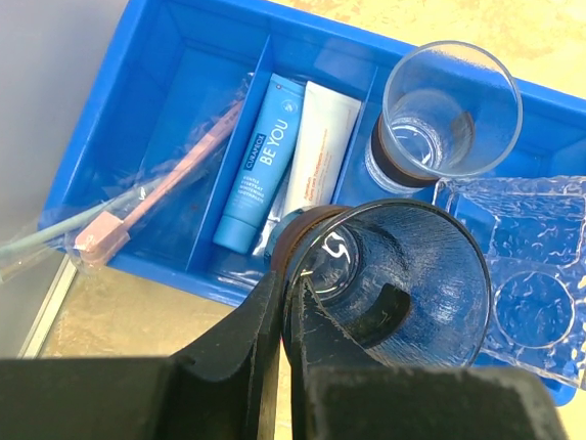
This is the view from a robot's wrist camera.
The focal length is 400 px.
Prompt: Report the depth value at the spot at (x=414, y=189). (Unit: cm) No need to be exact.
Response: 31 cm

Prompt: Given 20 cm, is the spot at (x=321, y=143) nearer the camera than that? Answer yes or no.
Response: no

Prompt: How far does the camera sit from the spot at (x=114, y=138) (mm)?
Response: 281 mm

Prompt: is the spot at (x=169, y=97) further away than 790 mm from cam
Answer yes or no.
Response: no

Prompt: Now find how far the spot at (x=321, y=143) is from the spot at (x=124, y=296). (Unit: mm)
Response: 200 mm

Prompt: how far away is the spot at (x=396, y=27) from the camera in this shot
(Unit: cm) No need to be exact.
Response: 35 cm

